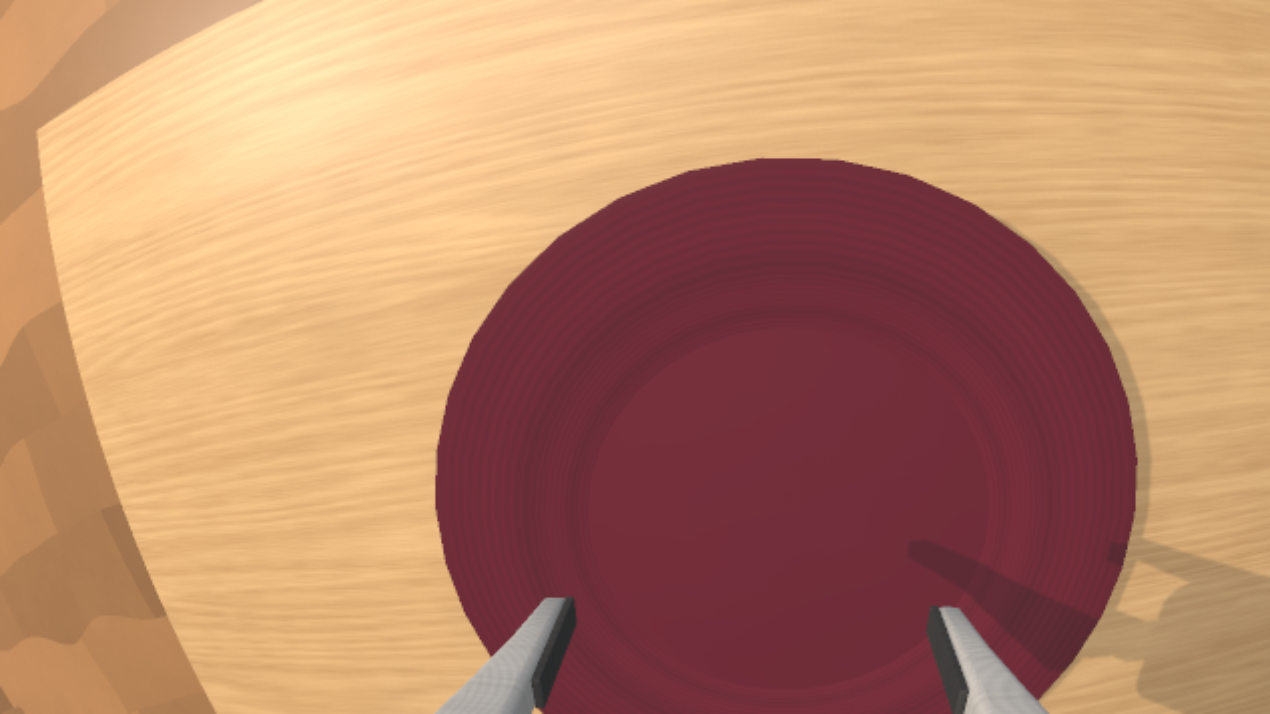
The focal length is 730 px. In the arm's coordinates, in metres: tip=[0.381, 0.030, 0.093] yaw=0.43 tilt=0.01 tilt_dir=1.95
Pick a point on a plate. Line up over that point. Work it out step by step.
Plate: pixel (785, 472)
Where the gripper would land: (756, 437)
Gap right in the picture ~ 0.010 m
Gap up in the picture ~ -0.011 m
Picture right, in the arm's axes = (cos(yaw), sin(yaw)) = (cos(0.43), sin(0.43)) = (0.909, 0.417)
Picture up, in the arm's axes = (-sin(yaw), cos(yaw)) = (-0.417, 0.909)
Move = gap right * picture right + gap up * picture up = 0.010 * (0.909, 0.417) + (-0.011) * (-0.417, 0.909) = (0.014, -0.006) m
New position = tip + move = (0.381, 0.030) + (0.014, -0.006) = (0.395, 0.024) m
Length of the move = sqrt(0.014**2 + (-0.006)**2) = 0.015 m
Already lined up (within 0.02 m)? 0.015 < 0.02, so yes
